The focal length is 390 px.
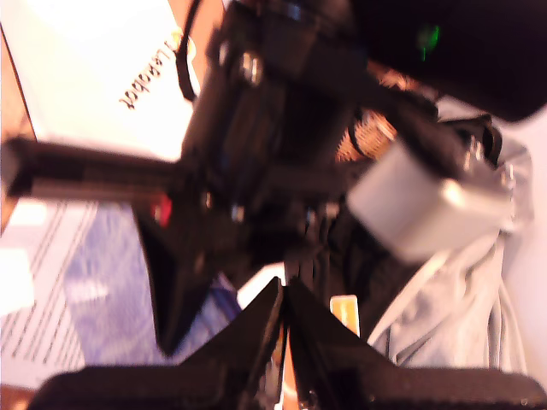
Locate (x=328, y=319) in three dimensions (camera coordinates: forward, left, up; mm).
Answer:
(99, -13, -29)

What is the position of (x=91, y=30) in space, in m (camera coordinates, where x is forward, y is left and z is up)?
(0.425, 0.205, 0.194)

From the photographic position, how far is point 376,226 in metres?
0.113

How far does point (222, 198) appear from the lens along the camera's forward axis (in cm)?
14.0

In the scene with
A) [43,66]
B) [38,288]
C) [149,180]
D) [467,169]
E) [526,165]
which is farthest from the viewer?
[526,165]

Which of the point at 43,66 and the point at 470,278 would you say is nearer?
the point at 43,66

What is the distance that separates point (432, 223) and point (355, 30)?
0.077m

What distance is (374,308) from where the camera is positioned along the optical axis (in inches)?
19.92

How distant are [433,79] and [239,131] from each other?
0.073 meters

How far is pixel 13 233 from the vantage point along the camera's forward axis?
305 millimetres

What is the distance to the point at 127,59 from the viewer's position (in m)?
0.445

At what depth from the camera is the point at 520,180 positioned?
61.4 centimetres

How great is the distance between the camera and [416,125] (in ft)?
0.353

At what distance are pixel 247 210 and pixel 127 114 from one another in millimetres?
327

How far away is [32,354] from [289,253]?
0.761ft

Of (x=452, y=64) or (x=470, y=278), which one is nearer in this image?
(x=452, y=64)

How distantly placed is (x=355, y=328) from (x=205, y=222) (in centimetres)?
41.1

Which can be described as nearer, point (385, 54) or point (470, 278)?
point (385, 54)

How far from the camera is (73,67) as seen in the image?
15.46 inches

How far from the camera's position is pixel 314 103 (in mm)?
141

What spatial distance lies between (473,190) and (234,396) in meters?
0.077

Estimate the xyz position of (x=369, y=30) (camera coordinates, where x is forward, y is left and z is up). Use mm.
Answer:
(137, -32, 62)

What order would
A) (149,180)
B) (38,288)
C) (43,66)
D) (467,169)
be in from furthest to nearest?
(43,66), (38,288), (149,180), (467,169)
